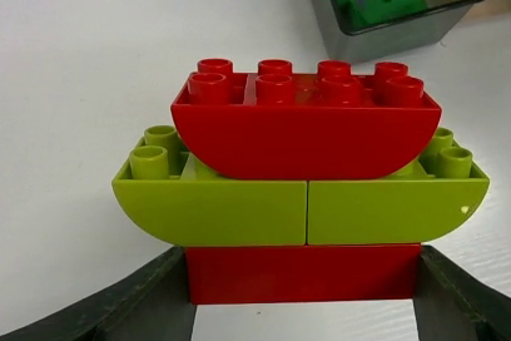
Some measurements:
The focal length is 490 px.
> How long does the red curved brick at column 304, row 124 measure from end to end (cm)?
6.0 centimetres.
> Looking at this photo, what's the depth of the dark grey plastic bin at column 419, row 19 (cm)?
24.8 centimetres.
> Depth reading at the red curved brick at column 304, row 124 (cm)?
11.1 centimetres.
